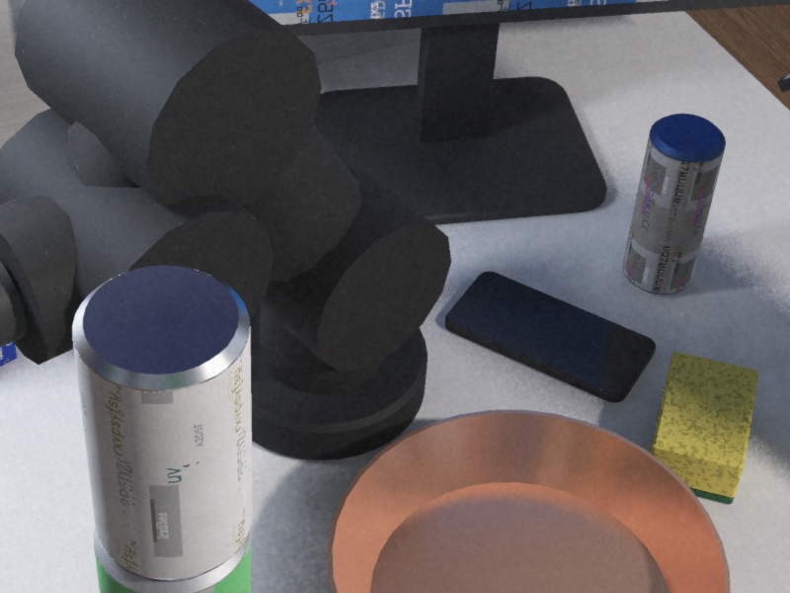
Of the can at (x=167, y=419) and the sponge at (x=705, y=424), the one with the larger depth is the sponge.
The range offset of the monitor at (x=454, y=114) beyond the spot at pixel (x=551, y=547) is 26.5 cm.
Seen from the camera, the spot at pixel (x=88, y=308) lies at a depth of 60.4 cm.
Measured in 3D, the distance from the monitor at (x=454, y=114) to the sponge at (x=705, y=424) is 36.0 cm.
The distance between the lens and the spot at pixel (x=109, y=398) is 59.1 cm.
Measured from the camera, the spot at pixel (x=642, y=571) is 100.8 cm away.
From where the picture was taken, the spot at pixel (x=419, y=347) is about 109.6 cm away.
